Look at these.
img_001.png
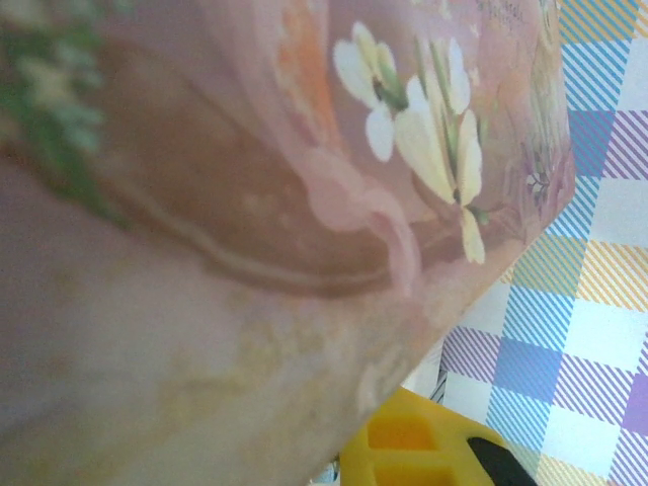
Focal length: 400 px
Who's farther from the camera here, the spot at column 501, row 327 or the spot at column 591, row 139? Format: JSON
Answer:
{"value": "spot at column 501, row 327"}
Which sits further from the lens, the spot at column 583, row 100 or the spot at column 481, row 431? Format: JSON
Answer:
{"value": "spot at column 583, row 100"}
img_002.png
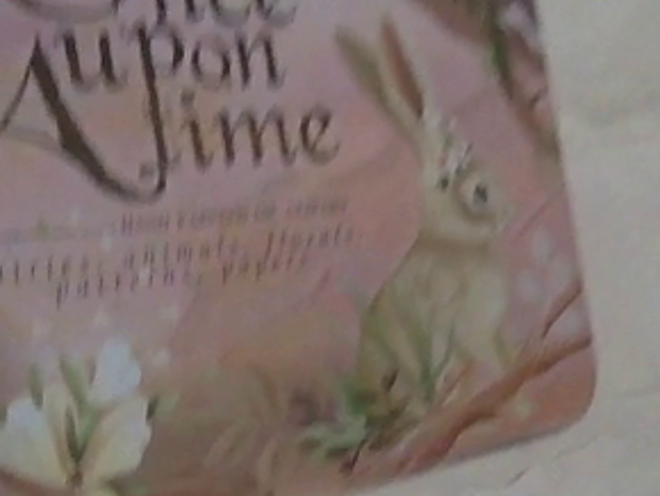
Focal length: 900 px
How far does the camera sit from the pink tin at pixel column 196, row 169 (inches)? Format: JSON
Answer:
{"value_in": 6.9}
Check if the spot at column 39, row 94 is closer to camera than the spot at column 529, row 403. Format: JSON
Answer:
{"value": true}
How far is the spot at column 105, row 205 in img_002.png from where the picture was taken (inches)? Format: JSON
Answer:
{"value_in": 6.6}
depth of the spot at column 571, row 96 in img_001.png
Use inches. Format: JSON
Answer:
{"value_in": 21.7}
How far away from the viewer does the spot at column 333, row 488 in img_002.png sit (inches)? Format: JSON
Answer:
{"value_in": 6.9}
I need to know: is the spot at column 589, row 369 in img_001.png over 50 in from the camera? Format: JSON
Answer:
{"value": false}
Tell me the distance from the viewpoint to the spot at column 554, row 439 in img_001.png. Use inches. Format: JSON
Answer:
{"value_in": 24.5}
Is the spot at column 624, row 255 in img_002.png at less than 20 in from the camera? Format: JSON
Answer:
{"value": true}
